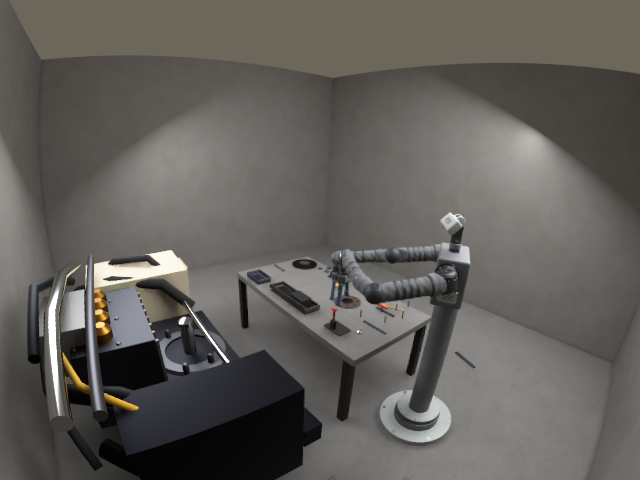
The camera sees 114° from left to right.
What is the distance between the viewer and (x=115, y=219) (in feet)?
11.682

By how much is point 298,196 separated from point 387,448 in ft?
13.754

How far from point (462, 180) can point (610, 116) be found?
197.7cm

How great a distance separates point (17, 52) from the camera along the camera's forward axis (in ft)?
4.826

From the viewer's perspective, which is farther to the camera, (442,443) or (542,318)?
(542,318)

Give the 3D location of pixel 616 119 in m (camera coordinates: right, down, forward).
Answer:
(2.910, -1.183, 2.045)

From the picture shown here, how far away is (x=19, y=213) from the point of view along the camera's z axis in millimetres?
1891

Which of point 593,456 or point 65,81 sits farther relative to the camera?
point 65,81

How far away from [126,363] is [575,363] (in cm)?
386.3

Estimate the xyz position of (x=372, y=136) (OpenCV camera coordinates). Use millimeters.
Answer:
(794, -1565, 4659)

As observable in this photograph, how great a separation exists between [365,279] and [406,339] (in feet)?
6.197

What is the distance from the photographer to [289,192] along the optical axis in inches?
204.35

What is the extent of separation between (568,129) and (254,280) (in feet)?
11.484

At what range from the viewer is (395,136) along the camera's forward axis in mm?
4327

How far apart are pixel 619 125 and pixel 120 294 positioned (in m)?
4.525

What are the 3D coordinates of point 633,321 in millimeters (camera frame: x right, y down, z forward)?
(3178, 826, 2082)

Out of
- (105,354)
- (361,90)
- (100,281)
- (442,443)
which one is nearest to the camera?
(105,354)

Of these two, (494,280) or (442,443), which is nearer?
(442,443)

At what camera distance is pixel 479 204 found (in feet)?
11.534

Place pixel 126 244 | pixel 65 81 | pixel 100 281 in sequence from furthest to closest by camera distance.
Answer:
pixel 126 244, pixel 65 81, pixel 100 281

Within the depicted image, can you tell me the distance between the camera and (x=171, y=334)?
2125mm

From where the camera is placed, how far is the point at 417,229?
4305 millimetres

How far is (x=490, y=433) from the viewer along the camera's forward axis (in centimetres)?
181.7
